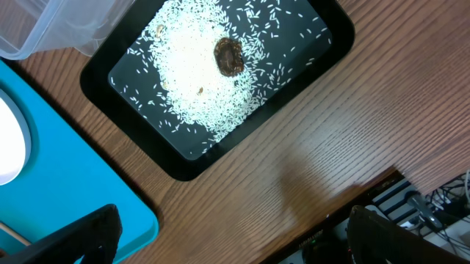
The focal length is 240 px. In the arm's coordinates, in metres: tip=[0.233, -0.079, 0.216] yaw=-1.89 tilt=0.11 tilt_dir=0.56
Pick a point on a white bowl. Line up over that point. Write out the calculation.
White bowl: pixel (15, 136)
Where the gripper would land: (249, 97)
Offset right in the image ≈ -0.347 m
Offset up in the image ≈ -0.068 m
Image right, in the arm's axes = (cos(yaw), sin(yaw)) = (cos(-1.89), sin(-1.89)) = (-0.314, -0.949)
Image up, in the arm's axes = (-sin(yaw), cos(yaw)) = (0.949, -0.314)
Move = offset right × image right + offset up × image up = -0.347 × (-0.314, -0.949) + (-0.068) × (0.949, -0.314) = (0.044, 0.351) m
New position = tip + move = (0.233, -0.079) + (0.044, 0.351) = (0.277, 0.272) m
Length of the move = √(0.044² + 0.351²) = 0.354 m
Lined up before moving (within 0.02 m)? 0.354 ≥ 0.02, so no
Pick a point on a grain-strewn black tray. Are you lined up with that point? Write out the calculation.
Grain-strewn black tray: pixel (183, 157)
Where the gripper would land: (249, 97)
Offset right in the image ≈ -0.092 m
Offset up in the image ≈ -0.091 m
Image right, in the arm's axes = (cos(yaw), sin(yaw)) = (cos(-1.89), sin(-1.89)) = (-0.314, -0.949)
Image up, in the arm's axes = (-sin(yaw), cos(yaw)) = (0.949, -0.314)
Move = offset right × image right + offset up × image up = -0.092 × (-0.314, -0.949) + (-0.091) × (0.949, -0.314) = (-0.057, 0.116) m
New position = tip + move = (0.233, -0.079) + (-0.057, 0.116) = (0.176, 0.037) m
Length of the move = √((-0.057)² + 0.116²) = 0.129 m
Lined up (within 0.02 m)? 0.129 ≥ 0.02, so no
